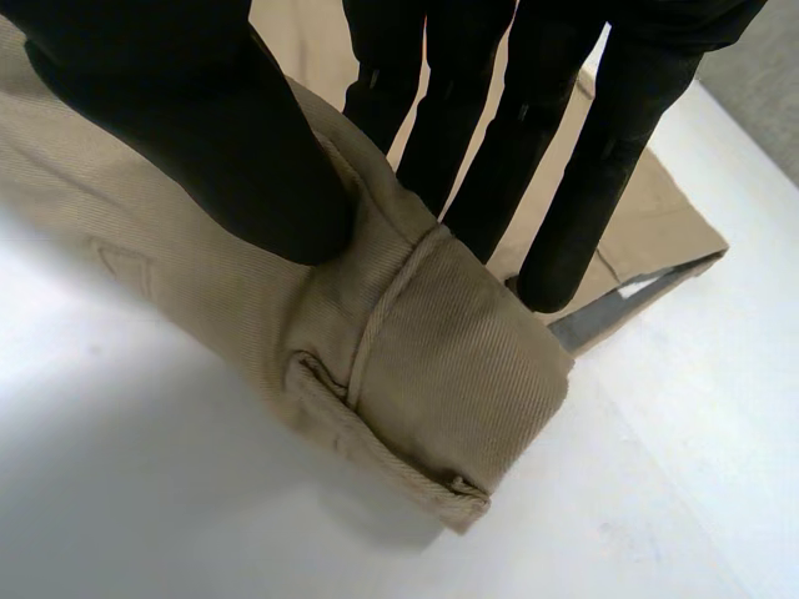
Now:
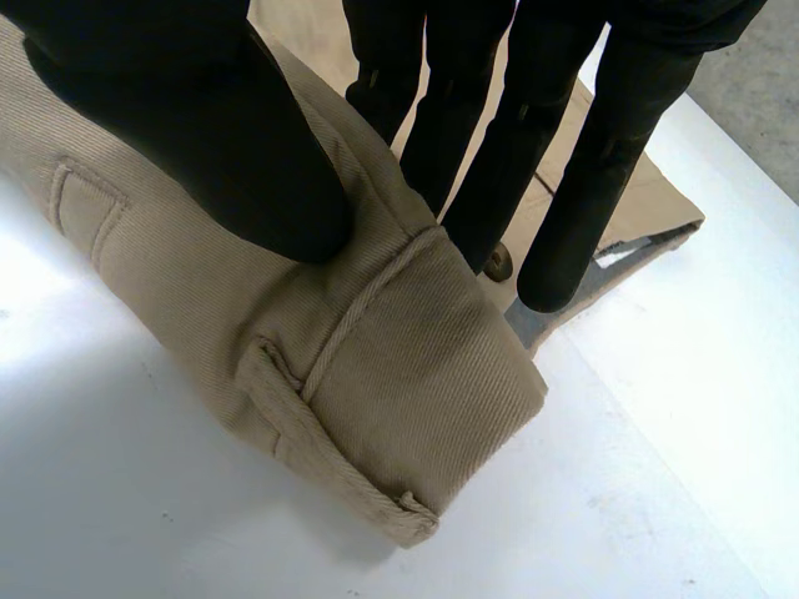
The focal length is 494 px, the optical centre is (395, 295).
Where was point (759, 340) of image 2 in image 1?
[778, 368]
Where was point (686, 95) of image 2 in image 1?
[719, 108]
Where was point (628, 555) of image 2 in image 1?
[635, 578]
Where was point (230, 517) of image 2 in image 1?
[285, 532]
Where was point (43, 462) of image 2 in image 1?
[133, 480]
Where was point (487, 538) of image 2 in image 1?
[507, 557]
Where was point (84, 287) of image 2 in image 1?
[161, 324]
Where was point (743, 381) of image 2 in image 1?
[758, 410]
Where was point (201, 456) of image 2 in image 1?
[261, 478]
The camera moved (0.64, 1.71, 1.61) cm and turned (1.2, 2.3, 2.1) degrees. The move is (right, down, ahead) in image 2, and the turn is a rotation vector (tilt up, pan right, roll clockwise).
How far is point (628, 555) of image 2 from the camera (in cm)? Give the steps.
Same point in image 1: (635, 578)
Lens distortion: small
With the camera's turn undone = (635, 578) rotated by (-1.2, -2.3, -2.1) degrees = (624, 578)
Disparity in y = 578 − 555 = 23 px
Pixels from centre = 578 − 295 = 283 px
Depth = (focal length × move down − pixels from centre × move ahead) / disparity = (494 × 1.71 − 283 × 1.61) / 23 = (844.74 − 455.63) / 23 = 389.11 / 23 = 16.9 cm
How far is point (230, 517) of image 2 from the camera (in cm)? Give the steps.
Same point in image 1: (285, 532)
Lens distortion: small
With the camera's turn undone = (285, 532) rotated by (-1.2, -2.3, -2.1) degrees = (272, 552)
Disparity in x = 272 − 230 = 42 px
Pixels from centre = 272 − 395 = -123 px
Depth = (focal length × move right − pixels from centre × move ahead) / disparity = (494 × 0.64 − (-123) × 1.61) / 42 = (316.16 − (-198.03)) / 42 = 514.19 / 42 = 12.2 cm
